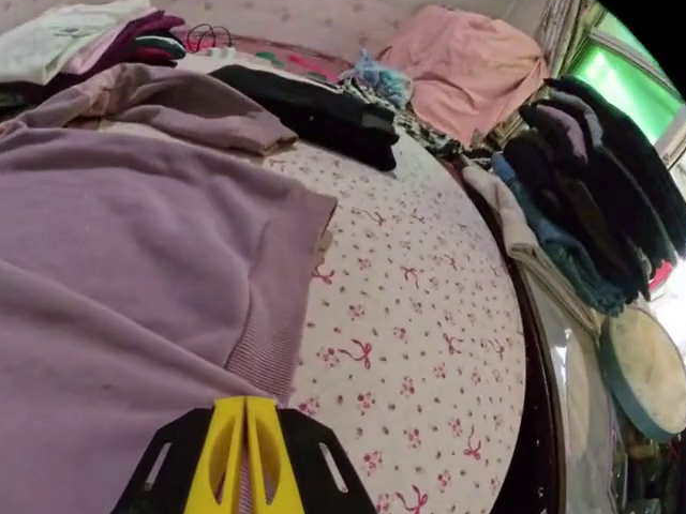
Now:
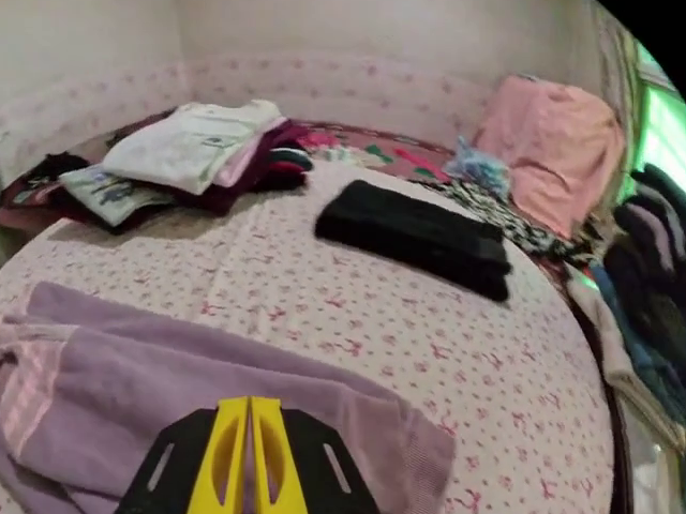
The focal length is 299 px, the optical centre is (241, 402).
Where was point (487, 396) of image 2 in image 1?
[369, 248]
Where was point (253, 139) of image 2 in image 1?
[115, 28]
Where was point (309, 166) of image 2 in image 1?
[180, 54]
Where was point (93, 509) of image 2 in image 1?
out of view
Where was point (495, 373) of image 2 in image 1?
[379, 228]
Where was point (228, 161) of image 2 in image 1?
[83, 48]
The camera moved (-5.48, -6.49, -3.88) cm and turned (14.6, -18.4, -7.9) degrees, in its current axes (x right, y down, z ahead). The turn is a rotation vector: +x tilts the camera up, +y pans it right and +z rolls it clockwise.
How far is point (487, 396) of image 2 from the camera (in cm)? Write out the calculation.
Same point in image 1: (369, 248)
Lens distortion: too large to triangulate
Depth ~ 29.8 cm
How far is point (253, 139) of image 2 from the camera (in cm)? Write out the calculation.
Same point in image 1: (115, 28)
Lens distortion: too large to triangulate
Depth ~ 49.6 cm
